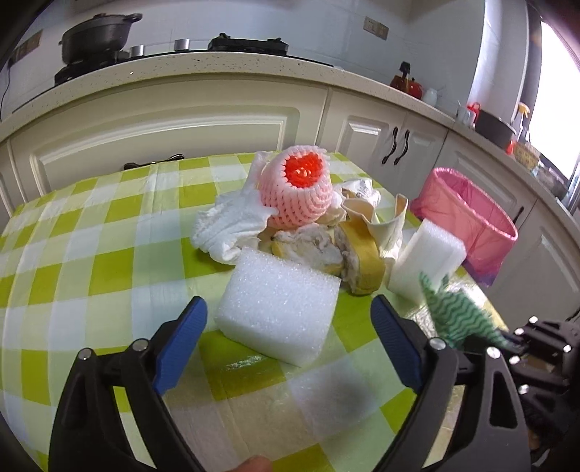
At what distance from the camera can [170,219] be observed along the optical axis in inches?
9.79

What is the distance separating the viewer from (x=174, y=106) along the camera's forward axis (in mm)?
314

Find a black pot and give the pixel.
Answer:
(97, 32)

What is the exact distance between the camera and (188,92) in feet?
1.000

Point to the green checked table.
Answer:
(90, 232)

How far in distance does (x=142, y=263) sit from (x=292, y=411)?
0.640 feet

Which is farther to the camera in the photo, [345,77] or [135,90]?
[345,77]

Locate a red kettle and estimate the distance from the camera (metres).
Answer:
(415, 89), 0.805 metres

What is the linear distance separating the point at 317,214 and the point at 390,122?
1.692ft

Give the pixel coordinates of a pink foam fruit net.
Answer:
(297, 189)

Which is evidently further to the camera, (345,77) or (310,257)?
(345,77)

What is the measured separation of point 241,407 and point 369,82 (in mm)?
587

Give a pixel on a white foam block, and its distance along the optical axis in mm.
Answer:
(279,309), 131 mm

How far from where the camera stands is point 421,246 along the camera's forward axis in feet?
0.577

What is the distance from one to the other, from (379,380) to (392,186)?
74.0cm

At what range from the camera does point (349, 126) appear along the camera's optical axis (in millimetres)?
503

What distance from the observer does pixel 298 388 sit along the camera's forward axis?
0.464 feet

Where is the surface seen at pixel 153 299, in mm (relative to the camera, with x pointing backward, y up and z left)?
(-170, -55, 122)

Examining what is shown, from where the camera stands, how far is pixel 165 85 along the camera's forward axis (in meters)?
0.275

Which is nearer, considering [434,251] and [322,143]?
[434,251]

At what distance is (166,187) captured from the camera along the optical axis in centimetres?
29.9

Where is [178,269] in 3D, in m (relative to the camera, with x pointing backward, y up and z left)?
(-0.200, -0.030, 0.108)
